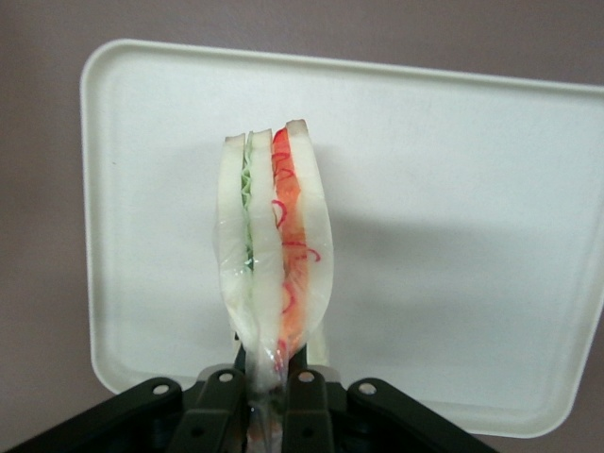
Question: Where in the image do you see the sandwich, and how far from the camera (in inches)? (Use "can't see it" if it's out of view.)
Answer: (274, 255), 5.4 inches

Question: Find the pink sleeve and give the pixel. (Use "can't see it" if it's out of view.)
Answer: can't see it

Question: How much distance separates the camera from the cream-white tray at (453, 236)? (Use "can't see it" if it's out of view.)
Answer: approx. 10.5 inches

